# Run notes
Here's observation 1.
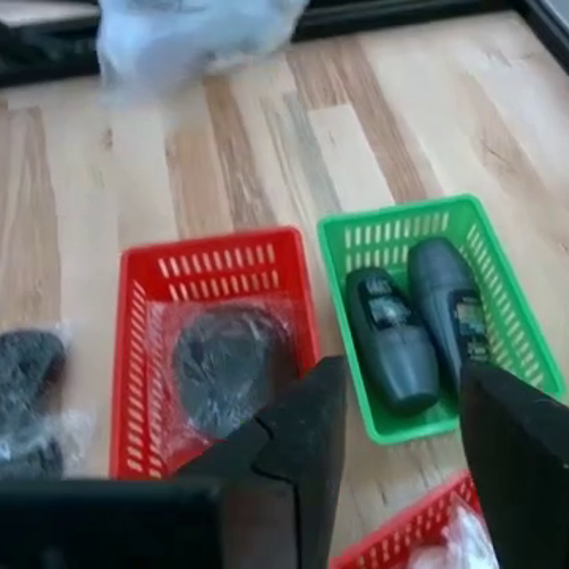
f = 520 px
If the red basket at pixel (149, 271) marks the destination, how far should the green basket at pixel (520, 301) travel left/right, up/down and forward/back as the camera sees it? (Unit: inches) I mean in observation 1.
left by 9.2 inches, up by 0.7 inches and forward by 0.8 inches
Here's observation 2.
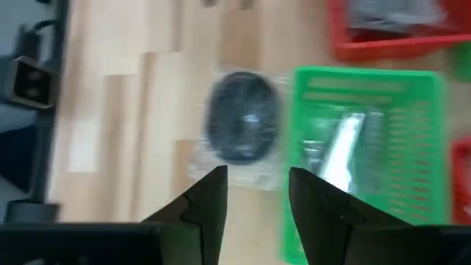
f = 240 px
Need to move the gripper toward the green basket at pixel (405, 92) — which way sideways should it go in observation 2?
right
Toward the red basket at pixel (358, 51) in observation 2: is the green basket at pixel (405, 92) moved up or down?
up
